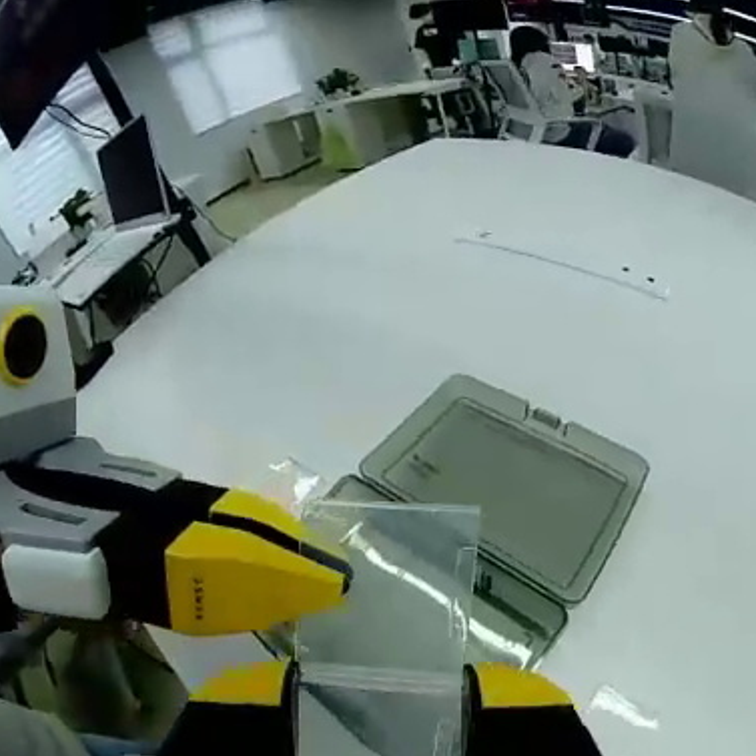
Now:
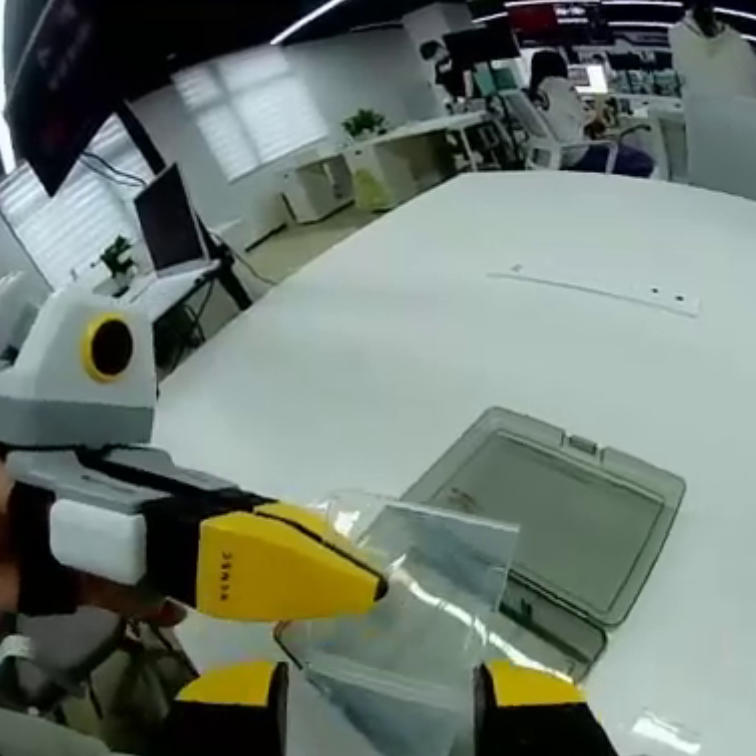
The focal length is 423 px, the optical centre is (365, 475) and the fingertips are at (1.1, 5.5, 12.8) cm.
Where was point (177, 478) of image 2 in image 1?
[115, 477]
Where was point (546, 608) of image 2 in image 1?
[506, 581]
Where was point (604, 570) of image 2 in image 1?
[564, 546]
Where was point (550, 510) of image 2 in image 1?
[512, 482]
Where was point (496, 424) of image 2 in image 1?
[459, 391]
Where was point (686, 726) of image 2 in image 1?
[645, 705]
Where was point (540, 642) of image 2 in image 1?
[499, 615]
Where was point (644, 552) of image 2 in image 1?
[605, 530]
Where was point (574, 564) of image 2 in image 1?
[534, 538]
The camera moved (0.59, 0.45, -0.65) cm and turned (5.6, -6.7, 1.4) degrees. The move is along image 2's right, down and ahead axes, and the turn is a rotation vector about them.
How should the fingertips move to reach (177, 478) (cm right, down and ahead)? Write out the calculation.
In image 1: (115, 477)
Lens distortion: too large to triangulate
Depth by eye: about 15.4 cm
Right of the camera: about -7.4 cm
Down from the camera: about 0.1 cm
From the fingertips = (right, down, depth) - fingertips = (-7.4, 0.1, 15.4) - (1.1, 5.5, 12.8) = (-8.5, -5.4, 2.6) cm
Between the fingers? no
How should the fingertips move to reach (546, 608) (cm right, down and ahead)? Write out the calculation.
In image 1: (506, 581)
Lens distortion: too large to triangulate
Depth by eye: about 20.9 cm
Right of the camera: about 9.9 cm
Down from the camera: about 7.3 cm
From the fingertips = (right, down, depth) - fingertips = (9.9, 7.3, 20.9) - (1.1, 5.5, 12.8) = (8.8, 1.8, 8.1) cm
Between the fingers? no
